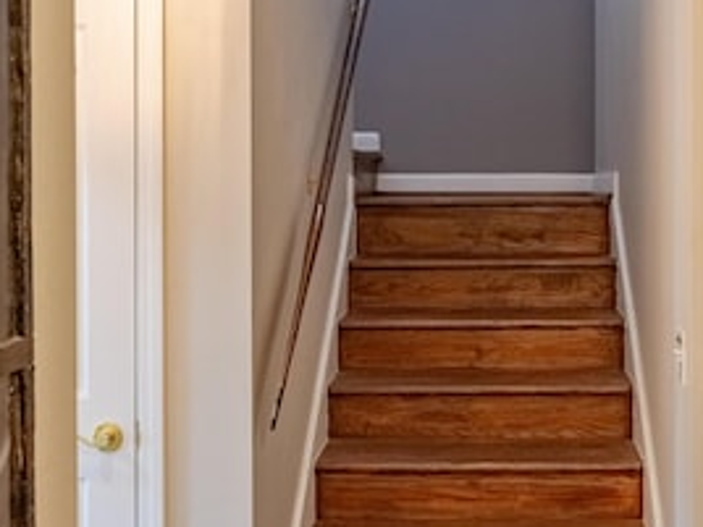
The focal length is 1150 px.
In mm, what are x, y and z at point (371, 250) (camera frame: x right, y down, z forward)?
(81, -52, 4507)

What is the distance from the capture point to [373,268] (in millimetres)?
4182

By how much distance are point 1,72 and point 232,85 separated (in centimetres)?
139

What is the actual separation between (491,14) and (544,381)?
229 centimetres

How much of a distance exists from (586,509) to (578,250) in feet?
4.29

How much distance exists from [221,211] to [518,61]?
121 inches

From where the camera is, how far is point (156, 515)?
8.90ft

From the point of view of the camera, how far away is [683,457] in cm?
261

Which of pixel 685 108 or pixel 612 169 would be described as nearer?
pixel 685 108

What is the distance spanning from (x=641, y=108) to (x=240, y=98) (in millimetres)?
1373

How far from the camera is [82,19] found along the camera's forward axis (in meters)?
2.66

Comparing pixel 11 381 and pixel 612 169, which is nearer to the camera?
pixel 11 381

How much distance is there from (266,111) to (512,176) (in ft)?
9.25

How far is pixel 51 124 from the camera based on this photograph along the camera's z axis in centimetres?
141

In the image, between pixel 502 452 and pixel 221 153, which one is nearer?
pixel 221 153

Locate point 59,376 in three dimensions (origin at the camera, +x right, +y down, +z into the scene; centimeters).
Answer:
(-35, 13, 145)

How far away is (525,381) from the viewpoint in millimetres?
3731

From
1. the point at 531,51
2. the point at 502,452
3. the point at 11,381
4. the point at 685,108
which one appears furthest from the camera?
the point at 531,51

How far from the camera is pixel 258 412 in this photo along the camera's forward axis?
2.76 m

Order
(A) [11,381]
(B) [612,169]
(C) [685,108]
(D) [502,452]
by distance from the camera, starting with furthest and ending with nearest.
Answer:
(B) [612,169] > (D) [502,452] > (C) [685,108] > (A) [11,381]

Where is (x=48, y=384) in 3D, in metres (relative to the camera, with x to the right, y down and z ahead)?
(-0.35, 0.14, 1.42)

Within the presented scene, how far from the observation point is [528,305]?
13.6 ft

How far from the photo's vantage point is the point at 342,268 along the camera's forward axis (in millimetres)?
4111
